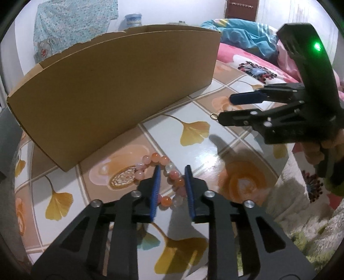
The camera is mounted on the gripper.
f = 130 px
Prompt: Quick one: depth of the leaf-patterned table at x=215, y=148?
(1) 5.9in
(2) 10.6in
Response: (1) 5.9in

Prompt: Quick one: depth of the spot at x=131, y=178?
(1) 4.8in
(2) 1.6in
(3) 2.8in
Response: (1) 4.8in

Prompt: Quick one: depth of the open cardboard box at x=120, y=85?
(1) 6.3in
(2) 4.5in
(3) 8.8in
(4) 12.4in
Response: (2) 4.5in

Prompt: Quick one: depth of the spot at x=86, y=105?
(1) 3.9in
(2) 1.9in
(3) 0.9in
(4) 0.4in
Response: (1) 3.9in

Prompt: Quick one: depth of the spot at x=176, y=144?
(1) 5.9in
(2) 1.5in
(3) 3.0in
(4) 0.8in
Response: (1) 5.9in

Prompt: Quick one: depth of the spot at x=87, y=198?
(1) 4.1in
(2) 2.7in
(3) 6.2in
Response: (1) 4.1in

